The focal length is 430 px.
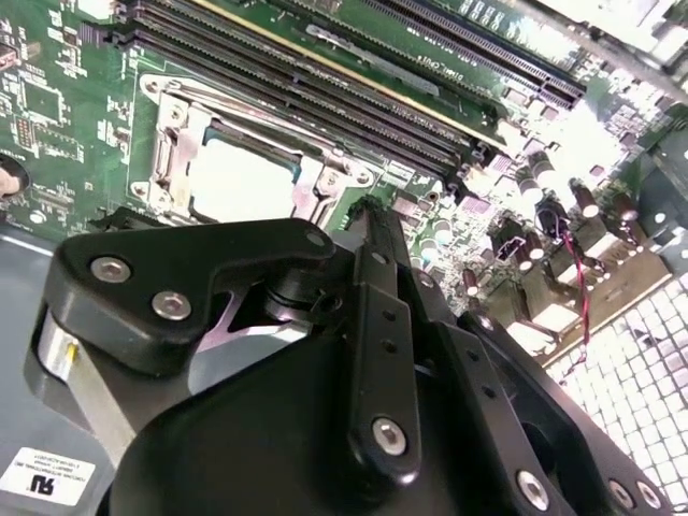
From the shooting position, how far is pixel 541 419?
0.100m

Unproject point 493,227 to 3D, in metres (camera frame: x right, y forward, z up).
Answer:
(0.071, 0.200, 0.013)

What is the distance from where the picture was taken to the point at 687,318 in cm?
18.7

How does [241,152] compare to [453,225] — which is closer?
[241,152]

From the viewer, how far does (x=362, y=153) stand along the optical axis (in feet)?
0.599

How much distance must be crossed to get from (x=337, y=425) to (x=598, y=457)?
2.26 inches

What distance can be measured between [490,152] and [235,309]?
0.366 feet

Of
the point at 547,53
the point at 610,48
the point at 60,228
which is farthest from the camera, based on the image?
the point at 60,228

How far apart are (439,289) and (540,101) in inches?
3.37

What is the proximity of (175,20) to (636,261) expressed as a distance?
20.5 centimetres

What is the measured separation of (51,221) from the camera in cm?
23.2

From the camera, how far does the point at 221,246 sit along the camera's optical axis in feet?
0.310

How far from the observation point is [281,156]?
18.4cm

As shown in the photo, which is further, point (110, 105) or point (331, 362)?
point (110, 105)

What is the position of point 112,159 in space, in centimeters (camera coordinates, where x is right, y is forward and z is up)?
(-10.9, 20.0, 4.5)

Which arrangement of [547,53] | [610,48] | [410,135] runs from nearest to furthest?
1. [610,48]
2. [547,53]
3. [410,135]

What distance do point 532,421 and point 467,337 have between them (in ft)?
0.086

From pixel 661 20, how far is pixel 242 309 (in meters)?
0.107

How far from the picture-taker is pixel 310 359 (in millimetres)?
82

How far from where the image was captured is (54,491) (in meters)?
0.171

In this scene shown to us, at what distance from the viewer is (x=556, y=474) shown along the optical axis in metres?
0.090

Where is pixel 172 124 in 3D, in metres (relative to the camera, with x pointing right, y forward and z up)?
(-0.071, 0.177, 0.054)

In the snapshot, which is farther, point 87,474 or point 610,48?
point 87,474
